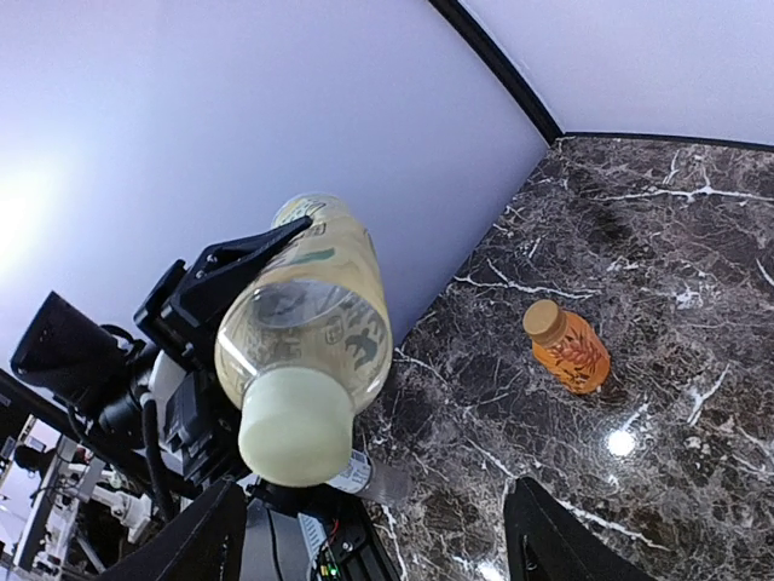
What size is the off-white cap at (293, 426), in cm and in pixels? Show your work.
Actual size ~ 2.8 cm
Opposite edges: (242, 421), (351, 433)
Apparent size = sqrt((351 - 242)**2 + (433 - 421)**2) = 110 px
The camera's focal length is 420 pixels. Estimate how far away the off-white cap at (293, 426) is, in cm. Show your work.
Depth = focal length * actual size / apparent size = 420 * 2.8 / 110 = 10.7 cm
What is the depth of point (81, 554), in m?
2.442
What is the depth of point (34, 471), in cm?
238.2
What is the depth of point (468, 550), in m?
0.387
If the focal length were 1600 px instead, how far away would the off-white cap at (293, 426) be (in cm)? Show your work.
Depth = focal length * actual size / apparent size = 1600 * 2.8 / 110 = 40.7 cm
